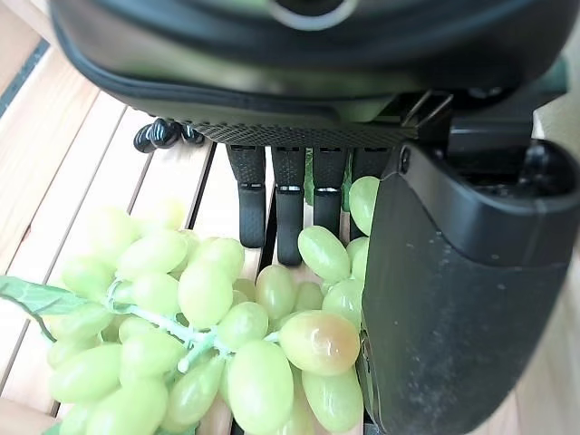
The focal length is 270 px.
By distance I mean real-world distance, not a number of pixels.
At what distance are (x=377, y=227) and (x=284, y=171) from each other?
0.230ft

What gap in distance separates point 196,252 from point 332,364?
0.089m

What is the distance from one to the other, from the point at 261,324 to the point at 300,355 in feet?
0.083

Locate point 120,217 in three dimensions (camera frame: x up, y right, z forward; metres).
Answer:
(0.005, -0.097, 0.143)

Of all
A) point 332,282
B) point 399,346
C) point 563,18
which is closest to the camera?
point 563,18

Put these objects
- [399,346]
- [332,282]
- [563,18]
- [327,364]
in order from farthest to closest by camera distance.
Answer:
[332,282]
[327,364]
[399,346]
[563,18]

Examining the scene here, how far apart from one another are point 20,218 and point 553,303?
1.066 ft

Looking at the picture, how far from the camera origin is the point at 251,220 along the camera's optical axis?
15.3 cm

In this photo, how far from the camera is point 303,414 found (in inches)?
4.34

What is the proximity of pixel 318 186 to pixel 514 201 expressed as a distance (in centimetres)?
10.7

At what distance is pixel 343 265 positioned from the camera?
0.424 feet

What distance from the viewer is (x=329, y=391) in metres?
0.096

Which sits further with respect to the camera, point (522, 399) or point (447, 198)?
point (522, 399)

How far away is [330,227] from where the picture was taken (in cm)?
15.0

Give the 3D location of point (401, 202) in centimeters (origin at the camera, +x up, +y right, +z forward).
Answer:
(0.5, 2.0, 5.8)

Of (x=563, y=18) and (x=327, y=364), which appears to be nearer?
(x=563, y=18)

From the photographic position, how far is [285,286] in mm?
135

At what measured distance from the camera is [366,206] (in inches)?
4.90

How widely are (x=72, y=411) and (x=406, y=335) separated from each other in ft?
0.449

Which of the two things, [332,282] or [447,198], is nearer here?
[447,198]

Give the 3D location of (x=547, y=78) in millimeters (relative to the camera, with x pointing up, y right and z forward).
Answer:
(26, 43, 49)

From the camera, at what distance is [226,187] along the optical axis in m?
0.200

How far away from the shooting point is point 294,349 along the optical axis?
9.4 centimetres
